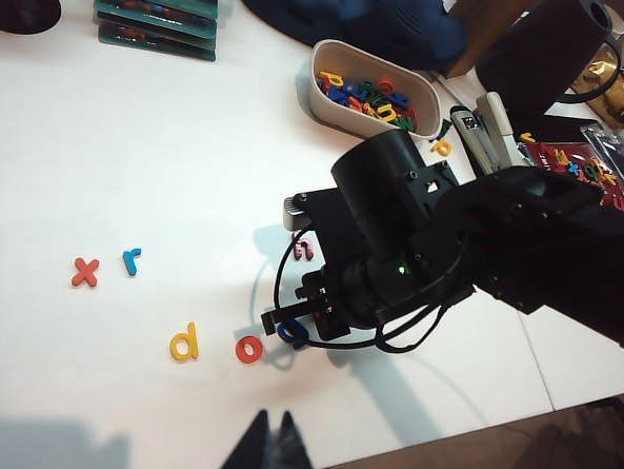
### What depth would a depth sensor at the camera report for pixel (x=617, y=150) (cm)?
86.1 cm.

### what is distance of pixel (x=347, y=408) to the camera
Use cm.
45.7 cm.

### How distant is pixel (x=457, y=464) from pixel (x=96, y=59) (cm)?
126.2 cm.

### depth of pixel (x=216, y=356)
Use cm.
43.2 cm.

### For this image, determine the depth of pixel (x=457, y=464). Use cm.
127.4 cm.

